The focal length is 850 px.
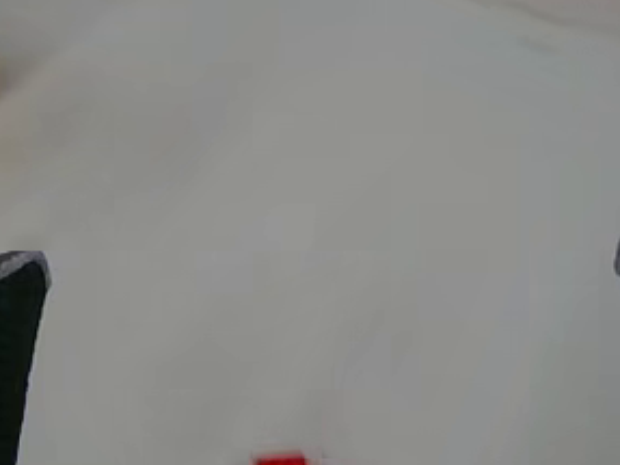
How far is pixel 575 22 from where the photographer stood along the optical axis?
0.35 m

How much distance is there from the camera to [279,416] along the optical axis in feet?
0.70

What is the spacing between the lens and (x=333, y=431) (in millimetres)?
210

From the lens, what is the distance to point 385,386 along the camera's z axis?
0.22 meters

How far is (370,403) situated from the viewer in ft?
0.71

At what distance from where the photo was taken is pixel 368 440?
0.686ft
